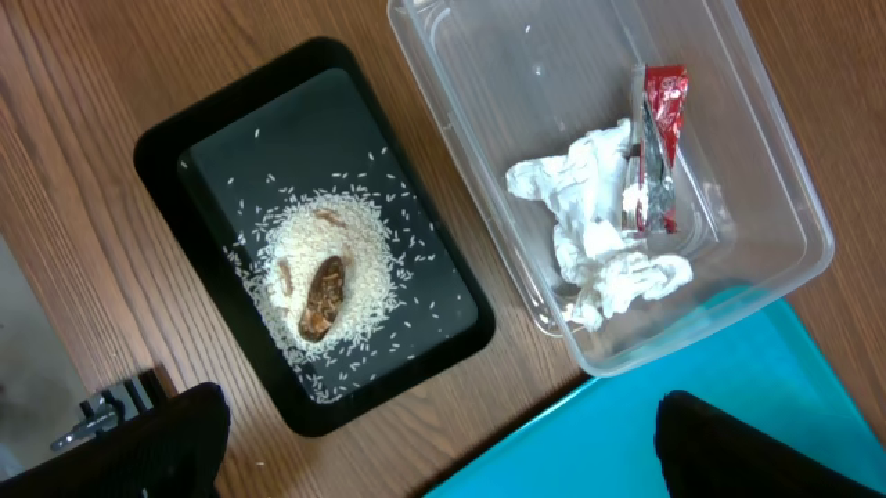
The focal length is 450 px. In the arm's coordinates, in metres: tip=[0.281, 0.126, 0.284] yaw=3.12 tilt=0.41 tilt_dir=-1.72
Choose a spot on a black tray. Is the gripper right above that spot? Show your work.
Black tray: at (302, 101)
Where the gripper would land: (423, 272)
Offset right in the picture ~ -0.102 m
Offset up in the picture ~ 0.141 m
Picture right, in the arm's axes = (cos(yaw), sin(yaw)) = (cos(3.12), sin(3.12)) = (-1.000, 0.022)
Picture up, in the arm's axes = (-sin(yaw), cos(yaw)) = (-0.022, -1.000)
Move = offset right * picture right + offset up * picture up = -0.102 * (-1.000, 0.022) + 0.141 * (-0.022, -1.000) = (0.099, -0.143) m
Target = tip + move = (0.281, 0.126) + (0.099, -0.143) = (0.380, -0.017) m
Distance to move = sqrt(0.099**2 + (-0.143)**2) = 0.174 m
Lined up (within 0.02 m)? 0.174 >= 0.02, so no
